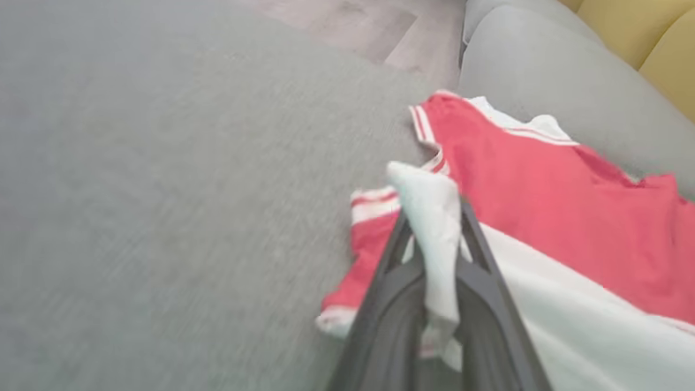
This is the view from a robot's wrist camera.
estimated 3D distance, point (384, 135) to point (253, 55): 13 centimeters
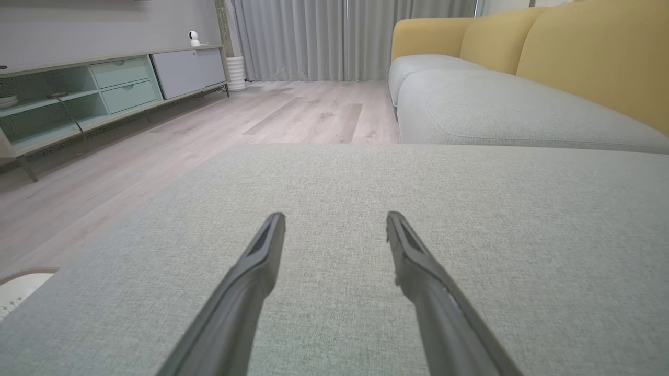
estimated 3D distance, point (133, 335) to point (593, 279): 32 centimeters
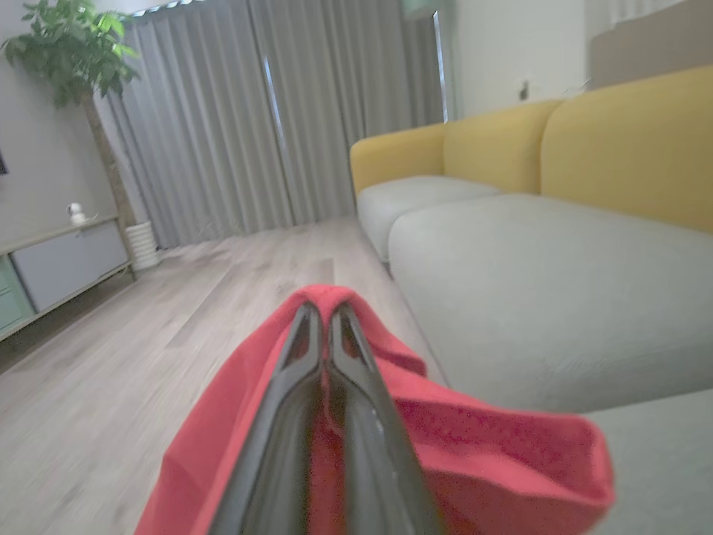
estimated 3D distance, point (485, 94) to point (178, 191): 272 centimeters
